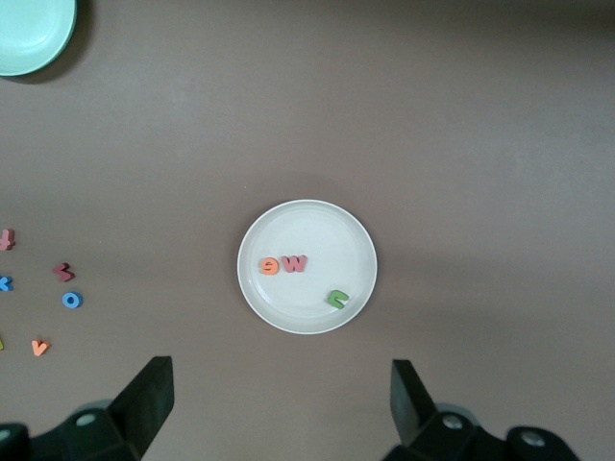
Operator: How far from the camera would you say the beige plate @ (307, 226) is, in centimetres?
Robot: 53.7cm
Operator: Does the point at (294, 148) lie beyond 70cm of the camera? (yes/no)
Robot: No
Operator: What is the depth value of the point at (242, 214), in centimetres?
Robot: 54.0cm
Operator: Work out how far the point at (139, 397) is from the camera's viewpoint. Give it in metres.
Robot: 0.120m
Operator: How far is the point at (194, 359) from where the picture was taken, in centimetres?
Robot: 58.1cm
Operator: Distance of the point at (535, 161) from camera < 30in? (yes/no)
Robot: Yes
